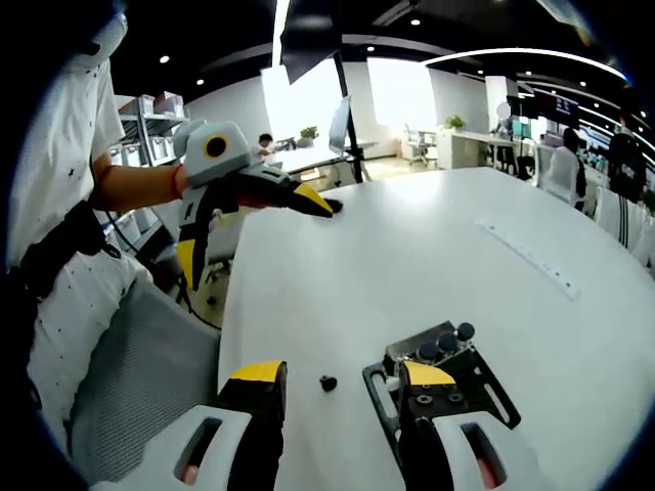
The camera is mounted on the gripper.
Operator: i need the depth for the rubber stopper seen at (328, 385)
Robot: 0.21 metres
Operator: which is nearer, the point at (243, 91) or the point at (455, 185)
Robot: The point at (455, 185)
Operator: How far off is the point at (380, 409) from whoever took this picture?
Robot: 0.18 metres
Operator: what is distance between the point at (301, 115) and the rubber stopper seen at (328, 385)
Robot: 4.45 metres
Operator: How far away from the viewer does the point at (301, 115) sit?
Robot: 3.47 metres
Operator: distance from camera to the point at (402, 103)?
Robot: 3.77 metres
Operator: Give me the direct distance from the point at (402, 103) to the point at (455, 185).
Robot: 4.61 metres
